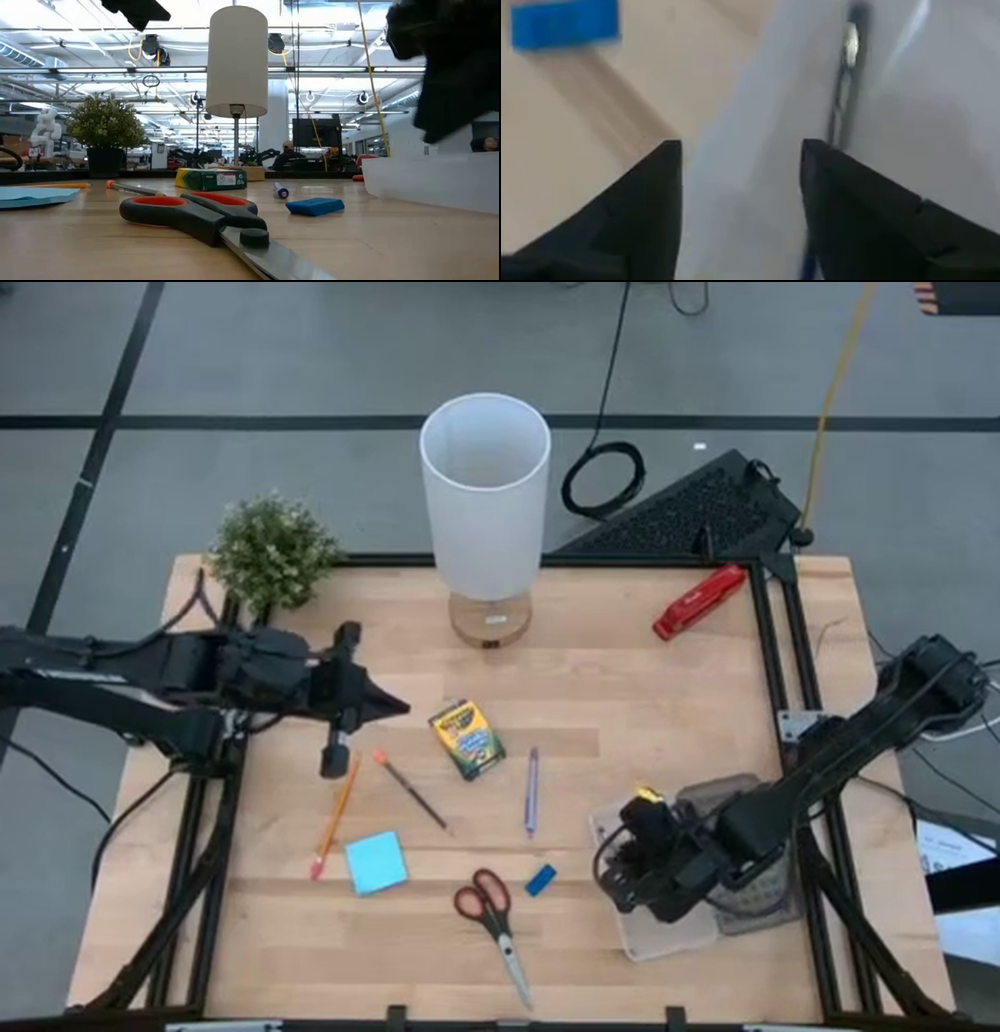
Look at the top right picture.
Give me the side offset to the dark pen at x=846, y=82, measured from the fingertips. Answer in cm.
right by 3.8

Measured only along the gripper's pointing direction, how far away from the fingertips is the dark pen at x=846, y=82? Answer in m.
0.046

